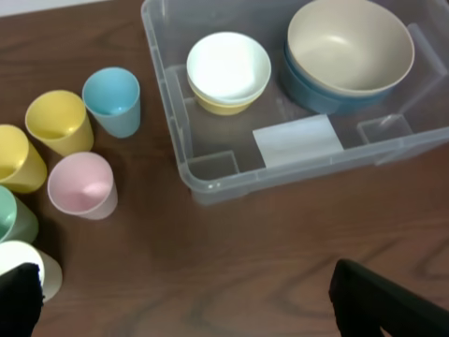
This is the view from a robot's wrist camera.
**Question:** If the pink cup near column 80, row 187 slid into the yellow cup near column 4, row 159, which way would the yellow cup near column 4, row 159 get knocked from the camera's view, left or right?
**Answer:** left

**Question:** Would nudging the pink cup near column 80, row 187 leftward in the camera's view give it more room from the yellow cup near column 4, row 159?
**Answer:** no

